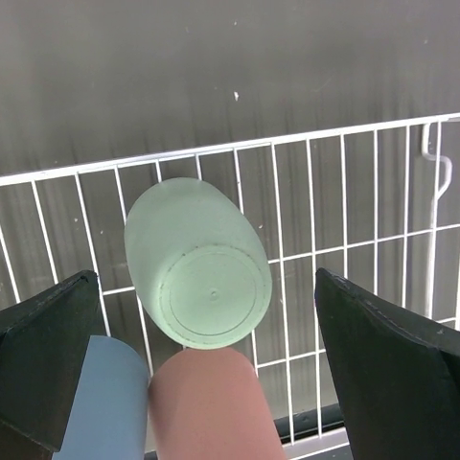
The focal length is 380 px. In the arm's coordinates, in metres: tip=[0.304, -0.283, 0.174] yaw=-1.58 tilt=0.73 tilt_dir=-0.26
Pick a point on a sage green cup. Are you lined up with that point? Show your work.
Sage green cup: at (198, 265)
Going straight down, the gripper lands at: (201, 274)
Offset right in the picture ≈ -0.001 m
Offset up in the picture ≈ 0.004 m
Picture right, in the arm's axes = (cos(yaw), sin(yaw)) = (cos(-1.58), sin(-1.58)) = (-0.009, -1.000)
Picture up, in the arm's axes = (-sin(yaw), cos(yaw)) = (1.000, -0.009)
Move = offset right × picture right + offset up × picture up = -0.001 × (-0.009, -1.000) + 0.004 × (1.000, -0.009) = (0.004, 0.001) m
Target = tip + move = (0.304, -0.283) + (0.004, 0.001) = (0.308, -0.282) m
Distance to move = √(0.004² + 0.001²) = 0.004 m
Lined up (within 0.02 m)? 0.004 < 0.02, so yes
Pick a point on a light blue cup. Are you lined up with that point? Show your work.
Light blue cup: at (106, 425)
Going straight down, the gripper lands at: (201, 274)
Offset right in the picture ≈ -0.044 m
Offset up in the picture ≈ -0.086 m
Picture right, in the arm's axes = (cos(yaw), sin(yaw)) = (cos(-1.58), sin(-1.58)) = (-0.009, -1.000)
Picture up, in the arm's axes = (-sin(yaw), cos(yaw)) = (1.000, -0.009)
Move = offset right × picture right + offset up × picture up = -0.044 × (-0.009, -1.000) + (-0.086) × (1.000, -0.009) = (-0.086, 0.045) m
Target = tip + move = (0.304, -0.283) + (-0.086, 0.045) = (0.218, -0.238) m
Distance to move = √((-0.086)² + 0.045²) = 0.097 m
Lined up (within 0.02 m)? 0.097 ≥ 0.02, so no
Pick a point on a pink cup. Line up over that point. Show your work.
Pink cup: at (209, 411)
Going straight down, the gripper lands at: (201, 274)
Offset right in the picture ≈ 0.013 m
Offset up in the picture ≈ -0.098 m
Picture right, in the arm's axes = (cos(yaw), sin(yaw)) = (cos(-1.58), sin(-1.58)) = (-0.009, -1.000)
Picture up, in the arm's axes = (-sin(yaw), cos(yaw)) = (1.000, -0.009)
Move = offset right × picture right + offset up × picture up = 0.013 × (-0.009, -1.000) + (-0.098) × (1.000, -0.009) = (-0.098, -0.012) m
Target = tip + move = (0.304, -0.283) + (-0.098, -0.012) = (0.206, -0.295) m
Distance to move = √((-0.098)² + (-0.012)²) = 0.099 m
Lined up to begin with (within 0.02 m)? 0.099 ≥ 0.02, so no
